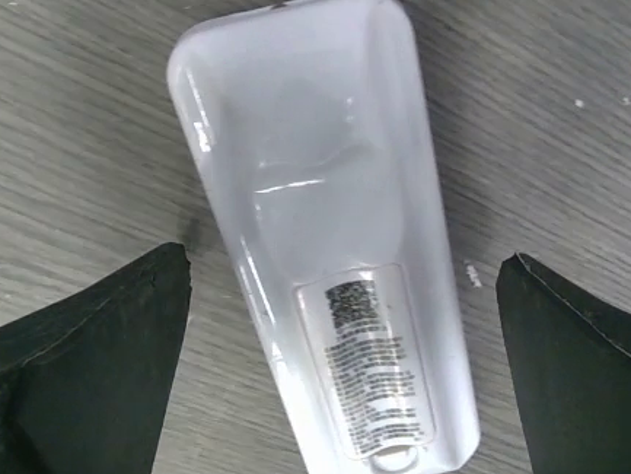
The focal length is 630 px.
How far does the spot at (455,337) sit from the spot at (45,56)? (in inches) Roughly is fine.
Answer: 4in
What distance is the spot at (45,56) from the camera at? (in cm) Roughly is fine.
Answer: 13cm
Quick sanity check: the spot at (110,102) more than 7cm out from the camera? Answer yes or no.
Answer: Yes
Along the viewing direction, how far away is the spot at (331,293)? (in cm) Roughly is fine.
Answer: 14cm
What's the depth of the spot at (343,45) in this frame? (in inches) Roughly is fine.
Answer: 5in
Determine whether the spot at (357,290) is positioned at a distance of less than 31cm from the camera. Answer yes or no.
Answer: Yes
